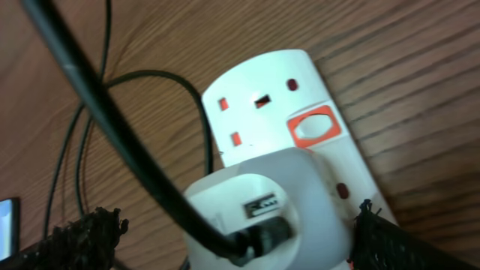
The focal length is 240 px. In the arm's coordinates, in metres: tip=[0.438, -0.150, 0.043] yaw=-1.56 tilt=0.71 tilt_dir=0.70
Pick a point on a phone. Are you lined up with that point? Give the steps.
Phone: pixel (12, 243)
Spot straight below the gripper: (237, 223)
Offset right in the picture ≈ -0.358 m
Offset up in the picture ≈ -0.085 m
Picture right, in the arm's axes = (cos(yaw), sin(yaw)) = (cos(-1.56), sin(-1.56)) = (0.011, -1.000)
Picture up, in the arm's axes = (-sin(yaw), cos(yaw)) = (1.000, 0.011)
Move = offset right * picture right + offset up * picture up = -0.358 * (0.011, -1.000) + (-0.085) * (1.000, 0.011) = (-0.089, 0.357) m
Goal = tip + move = (0.438, -0.150) + (-0.089, 0.357) = (0.349, 0.207) m
Distance to move = sqrt((-0.089)^2 + 0.357^2) = 0.368 m
Lined up (within 0.02 m)? 0.368 >= 0.02, so no
